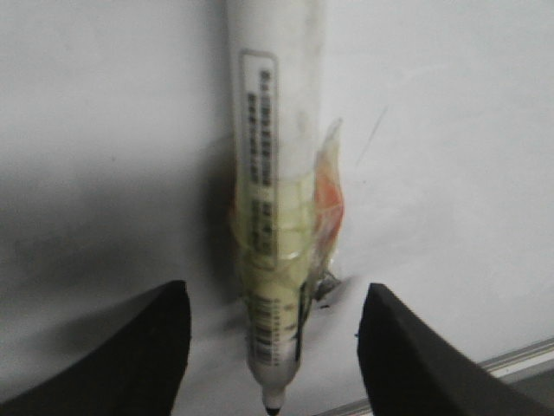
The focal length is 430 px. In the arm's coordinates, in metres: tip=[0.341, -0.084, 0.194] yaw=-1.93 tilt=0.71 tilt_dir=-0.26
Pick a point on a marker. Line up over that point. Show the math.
Marker: at (275, 36)
Spot straight below the gripper: (276, 312)
Offset right in the image: about 0.003 m
Offset up in the image: about 0.034 m
Image right, in the arm's axes = (cos(yaw), sin(yaw)) = (cos(-1.93), sin(-1.93)) = (-0.352, -0.936)
Image up, in the arm's axes = (-sin(yaw), cos(yaw)) = (0.936, -0.352)
Move = offset right * image right + offset up * image up = 0.003 * (-0.352, -0.936) + 0.034 * (0.936, -0.352) = (0.031, -0.015) m
New position = tip + move = (0.341, -0.084) + (0.031, -0.015) = (0.372, -0.099) m
Distance to move = sqrt(0.031^2 + (-0.015)^2) = 0.034 m
Lined up already (within 0.02 m)? 0.034 >= 0.02, so no
